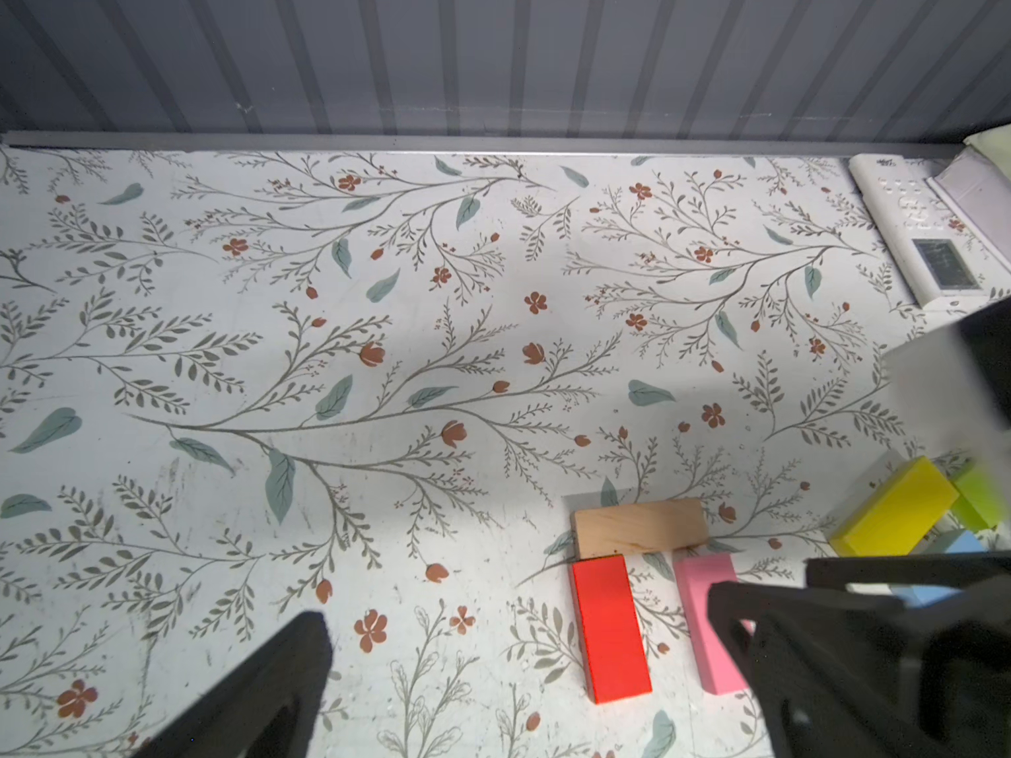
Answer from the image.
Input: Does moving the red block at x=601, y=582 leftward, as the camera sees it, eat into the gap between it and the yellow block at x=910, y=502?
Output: no
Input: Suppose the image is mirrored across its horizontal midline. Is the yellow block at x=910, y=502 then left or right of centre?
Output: right
